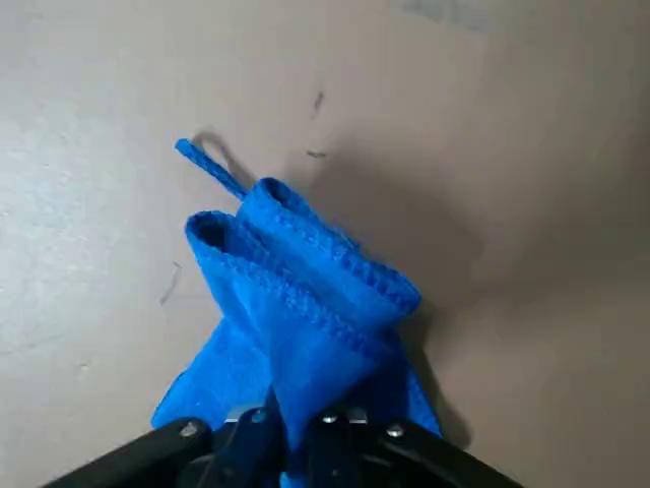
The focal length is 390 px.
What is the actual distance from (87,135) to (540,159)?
17.1 centimetres

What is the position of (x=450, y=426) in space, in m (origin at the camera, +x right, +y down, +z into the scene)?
(0.058, 0.085, 0.184)

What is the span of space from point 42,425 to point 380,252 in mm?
183

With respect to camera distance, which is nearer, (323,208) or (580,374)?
(323,208)

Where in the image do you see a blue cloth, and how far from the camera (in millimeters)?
(296,305), 111 millimeters

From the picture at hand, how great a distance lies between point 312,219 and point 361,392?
0.061 meters

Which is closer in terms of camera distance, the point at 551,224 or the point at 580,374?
the point at 551,224

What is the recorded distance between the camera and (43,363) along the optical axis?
0.585 ft

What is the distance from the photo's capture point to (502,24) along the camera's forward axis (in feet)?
0.437

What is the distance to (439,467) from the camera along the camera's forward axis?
0.287 ft

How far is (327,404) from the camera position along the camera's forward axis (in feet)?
0.385

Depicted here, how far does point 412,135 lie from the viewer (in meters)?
0.145

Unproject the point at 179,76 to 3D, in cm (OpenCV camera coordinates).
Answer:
(-5.3, -6.1, 14.0)

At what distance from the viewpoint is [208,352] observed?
0.486ft

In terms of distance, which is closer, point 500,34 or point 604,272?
point 500,34

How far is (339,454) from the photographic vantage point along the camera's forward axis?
86mm

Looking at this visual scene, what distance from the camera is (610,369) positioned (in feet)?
0.568
